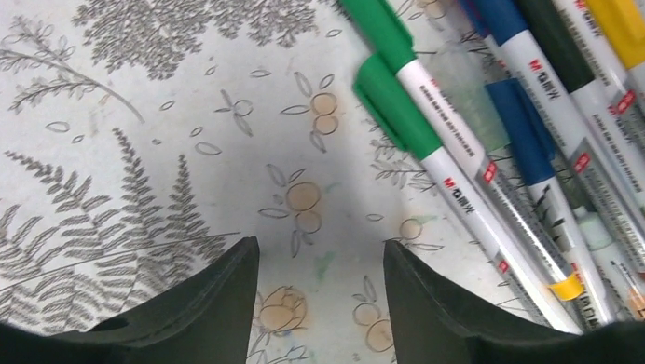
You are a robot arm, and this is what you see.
**Question:** Guess how far point (605,40) is from the lens.
(A) 14 centimeters
(B) 9 centimeters
**Answer:** (A)

**Question:** How far apart, point to point, are point (156,108) and point (165,343)?
(A) 11 centimeters
(B) 7 centimeters
**Answer:** (A)

**Question:** What's the camera's distance to point (232,113)?
(A) 25 centimeters
(B) 16 centimeters
**Answer:** (B)

**Question:** Find the distance between point (29,44) and the camera.
(A) 5 centimeters
(B) 3 centimeters
(C) 16 centimeters
(D) 9 centimeters
**Answer:** (C)

**Question:** How far from the camera would you say point (341,347) is?
(A) 15 centimeters
(B) 22 centimeters
**Answer:** (A)

**Question:** distance point (568,215) and point (605,40)
(A) 30 centimeters
(B) 3 centimeters
(C) 6 centimeters
(D) 14 centimeters
**Answer:** (C)

**Question:** How much further from the camera does point (156,108) appear to be than point (165,343)?
(A) 9 centimeters
(B) 3 centimeters
(C) 5 centimeters
**Answer:** (A)

**Question:** Tell me the distance from the viewpoint to point (568,215).
(A) 15 centimeters
(B) 23 centimeters
**Answer:** (A)

